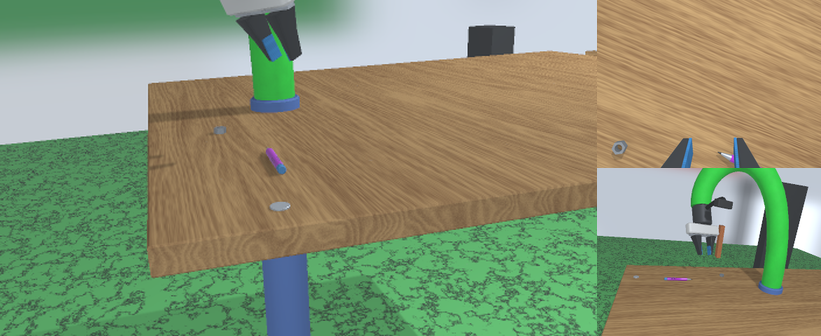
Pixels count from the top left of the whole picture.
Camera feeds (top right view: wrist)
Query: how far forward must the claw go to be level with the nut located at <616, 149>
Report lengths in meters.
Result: 0.076 metres.
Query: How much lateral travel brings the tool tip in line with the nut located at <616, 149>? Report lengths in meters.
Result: Left: 0.143 metres.
